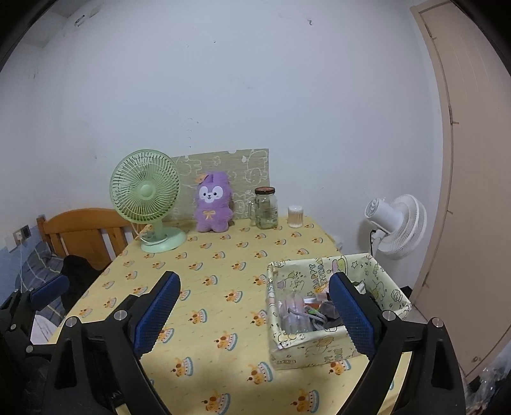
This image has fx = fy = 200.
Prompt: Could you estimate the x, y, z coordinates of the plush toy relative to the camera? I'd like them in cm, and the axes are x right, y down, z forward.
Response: (-14.1, -2.1, 68.2)

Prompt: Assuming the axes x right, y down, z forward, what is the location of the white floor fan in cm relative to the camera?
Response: (59.9, -0.1, 63.3)

